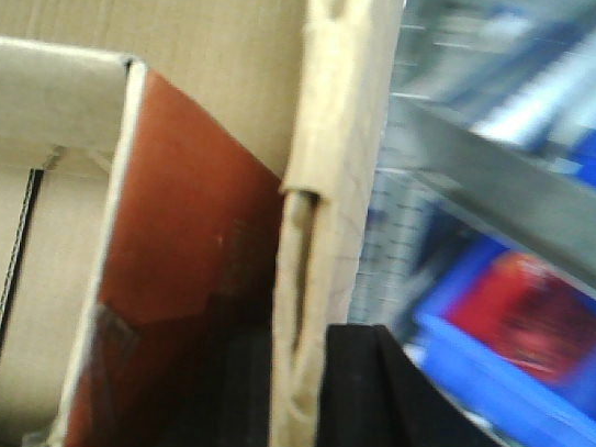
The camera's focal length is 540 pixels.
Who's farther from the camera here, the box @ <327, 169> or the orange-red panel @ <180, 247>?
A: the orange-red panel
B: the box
A
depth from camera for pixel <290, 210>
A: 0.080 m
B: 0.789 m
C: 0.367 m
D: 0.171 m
A
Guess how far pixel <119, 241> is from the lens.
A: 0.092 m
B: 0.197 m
A
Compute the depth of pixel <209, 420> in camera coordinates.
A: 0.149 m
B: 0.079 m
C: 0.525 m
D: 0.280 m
B
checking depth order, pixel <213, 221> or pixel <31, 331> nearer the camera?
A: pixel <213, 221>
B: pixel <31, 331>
A
